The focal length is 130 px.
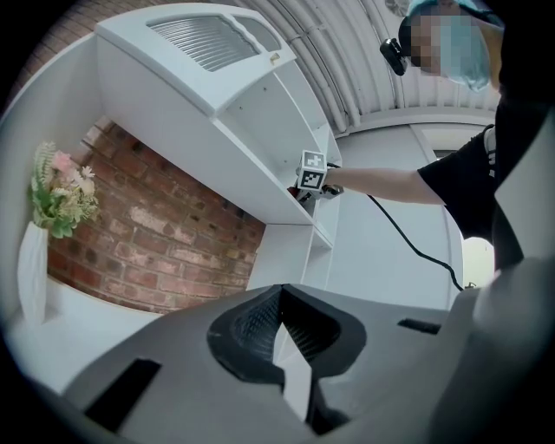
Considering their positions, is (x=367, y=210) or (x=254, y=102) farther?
(x=367, y=210)

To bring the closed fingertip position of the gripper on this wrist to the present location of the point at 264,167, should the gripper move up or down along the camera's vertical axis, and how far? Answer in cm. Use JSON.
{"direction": "up", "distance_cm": 16.4}

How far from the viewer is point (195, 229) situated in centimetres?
42.2

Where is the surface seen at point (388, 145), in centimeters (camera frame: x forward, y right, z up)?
(103.6, 116.6, 79.7)

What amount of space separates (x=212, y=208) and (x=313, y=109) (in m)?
0.73

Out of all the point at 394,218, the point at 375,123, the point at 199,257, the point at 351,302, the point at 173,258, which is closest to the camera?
the point at 351,302

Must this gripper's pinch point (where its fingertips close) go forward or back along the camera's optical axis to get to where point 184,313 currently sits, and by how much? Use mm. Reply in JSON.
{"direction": "back", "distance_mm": 55}

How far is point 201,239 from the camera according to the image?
44.0 centimetres

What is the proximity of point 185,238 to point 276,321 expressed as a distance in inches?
17.38

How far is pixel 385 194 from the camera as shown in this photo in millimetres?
252

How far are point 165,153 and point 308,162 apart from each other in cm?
38.6

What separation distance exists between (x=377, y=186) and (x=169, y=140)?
1.596 ft

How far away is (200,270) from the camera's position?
43.3cm

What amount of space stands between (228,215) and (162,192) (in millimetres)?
262

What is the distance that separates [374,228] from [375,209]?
0.549 feet

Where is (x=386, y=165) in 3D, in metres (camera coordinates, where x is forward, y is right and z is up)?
(0.992, 1.022, 0.526)

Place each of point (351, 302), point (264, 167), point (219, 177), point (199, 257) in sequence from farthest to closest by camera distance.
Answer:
point (199, 257) → point (219, 177) → point (264, 167) → point (351, 302)

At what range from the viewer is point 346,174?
0.30 meters

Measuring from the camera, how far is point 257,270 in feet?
1.67

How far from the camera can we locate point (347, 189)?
113.1 cm

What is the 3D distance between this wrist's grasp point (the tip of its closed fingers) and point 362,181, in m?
0.29

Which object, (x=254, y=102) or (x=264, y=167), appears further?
(x=254, y=102)

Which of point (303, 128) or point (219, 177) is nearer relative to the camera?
point (219, 177)

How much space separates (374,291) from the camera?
70.7 cm

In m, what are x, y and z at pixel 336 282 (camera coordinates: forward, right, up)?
(0.874, 0.421, -0.461)

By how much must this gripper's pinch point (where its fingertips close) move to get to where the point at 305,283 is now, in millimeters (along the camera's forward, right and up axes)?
(526, 130, -275)

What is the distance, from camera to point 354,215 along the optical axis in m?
1.01
